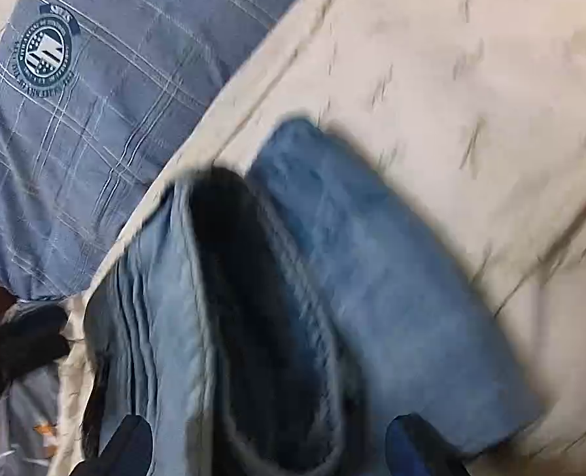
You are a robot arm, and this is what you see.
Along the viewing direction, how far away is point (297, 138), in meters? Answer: I'd say 0.20 meters.
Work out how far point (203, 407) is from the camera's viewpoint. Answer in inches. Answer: Roughly 5 inches from the viewpoint.
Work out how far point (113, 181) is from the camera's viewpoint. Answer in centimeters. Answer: Roughly 56 centimeters from the viewpoint.
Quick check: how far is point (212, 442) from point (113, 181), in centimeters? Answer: Roughly 52 centimeters in a straight line.
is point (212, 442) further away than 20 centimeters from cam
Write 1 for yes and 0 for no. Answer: 0
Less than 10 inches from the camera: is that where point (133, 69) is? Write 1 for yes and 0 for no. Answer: 0
